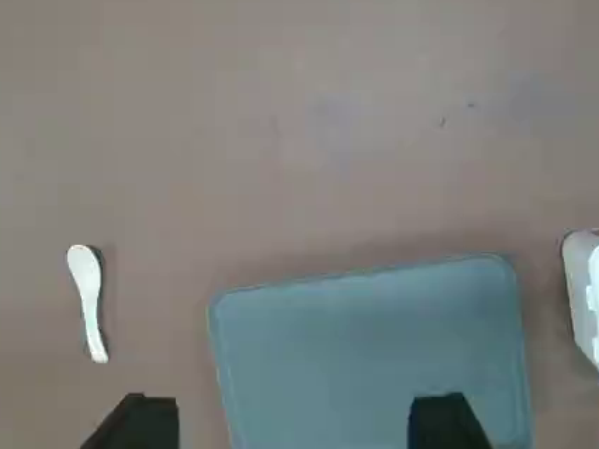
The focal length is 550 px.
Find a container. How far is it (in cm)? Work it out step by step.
Position in the image: (325, 361)
Opposite edges: (221, 390), (522, 355)
Size in pixels = sqrt((522 - 221)**2 + (390 - 355)**2) = 303 px
Actual size ~ 34.9 cm
Distance from the camera = focal length * actual size / size in pixels = 550 * 34.9 / 303 = 63.3 cm
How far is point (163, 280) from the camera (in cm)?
64.2
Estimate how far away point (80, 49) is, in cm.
61.2
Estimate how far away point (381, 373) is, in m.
0.62
